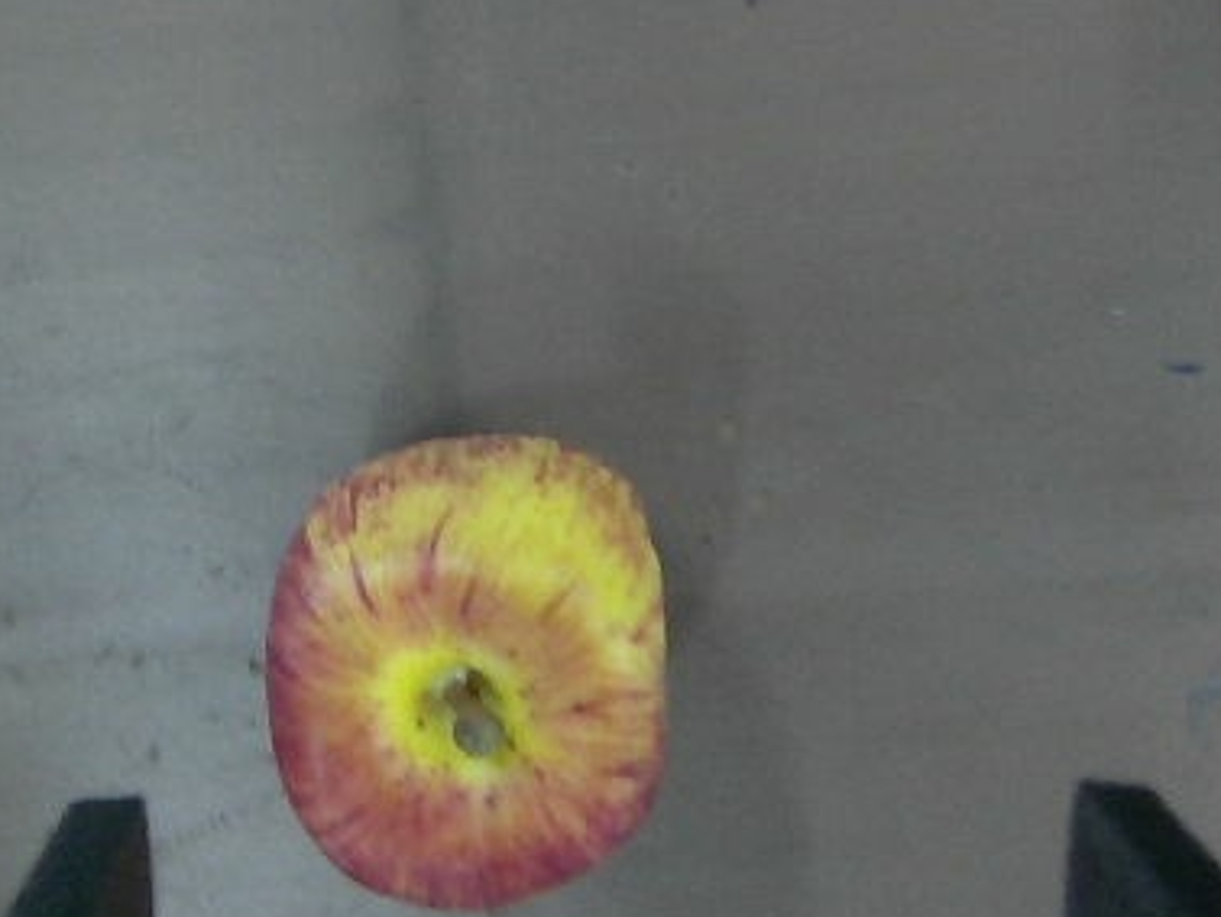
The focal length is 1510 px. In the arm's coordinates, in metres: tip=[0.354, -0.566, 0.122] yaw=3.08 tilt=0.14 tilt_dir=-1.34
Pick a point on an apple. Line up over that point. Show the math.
Apple: pixel (464, 633)
Going straight down, the gripper lands at: (590, 701)
Offset right in the picture ≈ -0.018 m
Offset up in the picture ≈ 0.009 m
Picture right, in the arm's axes = (cos(yaw), sin(yaw)) = (cos(3.08), sin(3.08)) = (-0.998, 0.062)
Picture up, in the arm's axes = (-sin(yaw), cos(yaw)) = (-0.062, -0.998)
Move = offset right × picture right + offset up × picture up = -0.018 × (-0.998, 0.062) + 0.009 × (-0.062, -0.998) = (0.017, -0.010) m
New position = tip + move = (0.354, -0.566) + (0.017, -0.010) = (0.371, -0.576) m
Distance to move = √(0.017² + (-0.010)²) = 0.01972 m
Lined up already (within 0.02 m)? 0.01972 < 0.02, so yes
